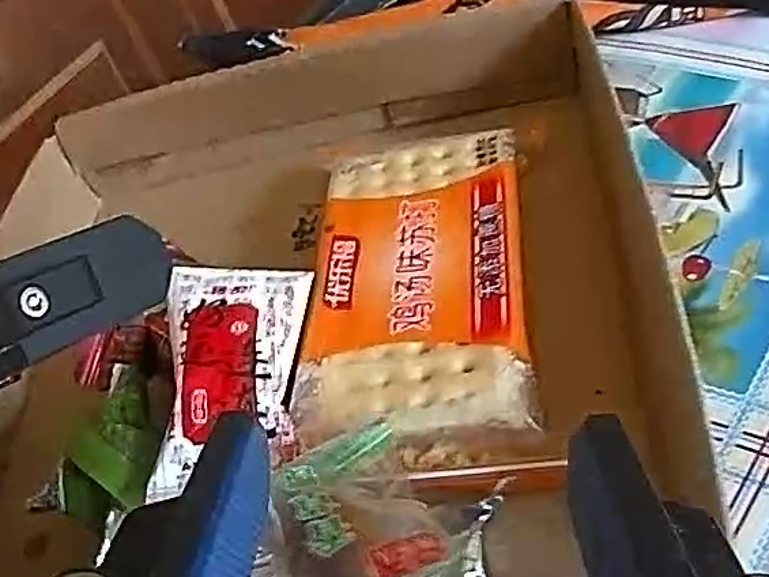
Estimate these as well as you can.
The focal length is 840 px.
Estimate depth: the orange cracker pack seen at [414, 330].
19.5 cm.
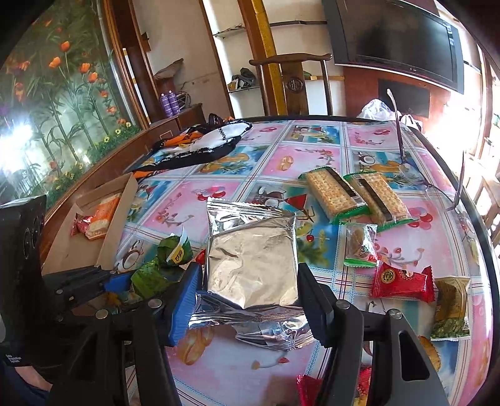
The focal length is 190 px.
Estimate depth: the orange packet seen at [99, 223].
26.6 cm.
